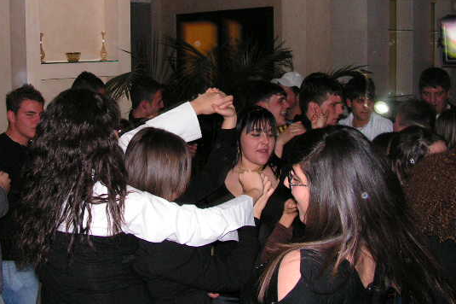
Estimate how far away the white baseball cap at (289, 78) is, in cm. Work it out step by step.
Edges: (272, 80), (302, 82)
Actual size: about 19.3 cm
Apparent size = sqrt((302 - 272)^2 + (82 - 80)^2) = 30 px
Focal length: about 570 px
Depth = focal length * actual size / apparent size = 570 * 19.3 / 30 = 366.7 cm
